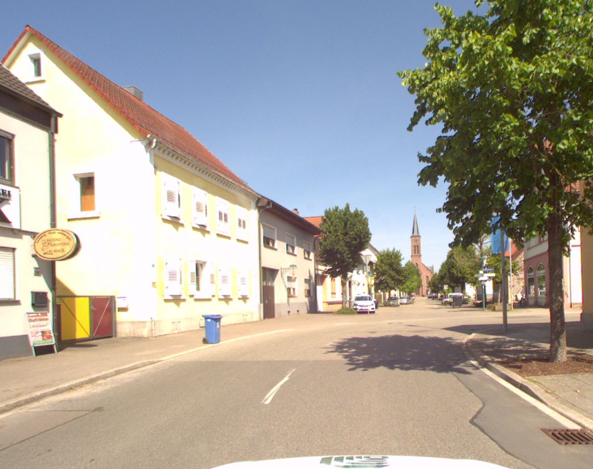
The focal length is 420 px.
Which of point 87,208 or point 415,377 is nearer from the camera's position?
point 415,377

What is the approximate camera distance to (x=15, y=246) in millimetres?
11429

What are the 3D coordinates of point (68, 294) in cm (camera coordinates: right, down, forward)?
(-847, 235, 1695)

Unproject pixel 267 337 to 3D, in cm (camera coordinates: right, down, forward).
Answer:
(-101, 378, 1545)

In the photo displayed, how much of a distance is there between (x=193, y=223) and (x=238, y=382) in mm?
12677

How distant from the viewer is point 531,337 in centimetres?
1091

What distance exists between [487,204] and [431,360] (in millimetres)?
3821

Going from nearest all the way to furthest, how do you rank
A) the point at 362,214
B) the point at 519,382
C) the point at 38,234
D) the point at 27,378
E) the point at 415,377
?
the point at 519,382 → the point at 415,377 → the point at 27,378 → the point at 38,234 → the point at 362,214

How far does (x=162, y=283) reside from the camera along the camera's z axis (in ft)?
55.3

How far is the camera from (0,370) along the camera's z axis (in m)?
9.19

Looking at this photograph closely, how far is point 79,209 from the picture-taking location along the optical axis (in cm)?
1780

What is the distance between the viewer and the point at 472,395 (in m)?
5.70

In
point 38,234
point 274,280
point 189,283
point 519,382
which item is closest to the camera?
point 519,382

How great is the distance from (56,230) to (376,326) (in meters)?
12.5

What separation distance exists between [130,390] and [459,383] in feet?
18.5

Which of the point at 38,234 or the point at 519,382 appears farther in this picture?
the point at 38,234

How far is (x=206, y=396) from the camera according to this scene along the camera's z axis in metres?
6.51

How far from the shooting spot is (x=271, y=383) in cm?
727

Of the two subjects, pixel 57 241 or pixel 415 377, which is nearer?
pixel 415 377

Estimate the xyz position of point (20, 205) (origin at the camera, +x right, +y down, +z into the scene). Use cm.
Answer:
(-676, -61, 1164)

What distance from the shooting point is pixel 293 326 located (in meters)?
20.0

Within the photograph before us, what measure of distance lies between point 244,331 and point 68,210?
7.97 m

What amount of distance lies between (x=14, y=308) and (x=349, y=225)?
22.5 meters
